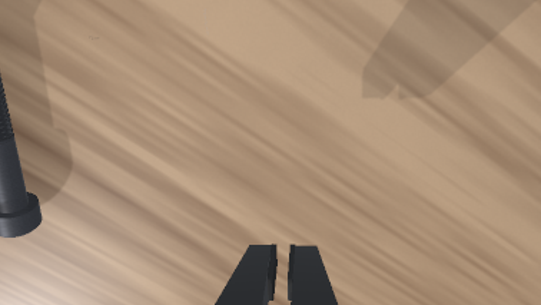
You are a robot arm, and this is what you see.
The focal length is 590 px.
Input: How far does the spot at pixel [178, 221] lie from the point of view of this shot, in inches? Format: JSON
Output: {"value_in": 7.9}
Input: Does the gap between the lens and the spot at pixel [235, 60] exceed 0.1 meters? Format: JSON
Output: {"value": true}
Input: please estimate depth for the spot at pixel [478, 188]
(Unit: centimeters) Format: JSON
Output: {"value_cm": 18.5}
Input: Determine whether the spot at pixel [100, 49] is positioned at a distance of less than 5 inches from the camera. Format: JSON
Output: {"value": false}
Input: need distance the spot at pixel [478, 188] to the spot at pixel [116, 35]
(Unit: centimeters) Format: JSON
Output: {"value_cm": 12.0}
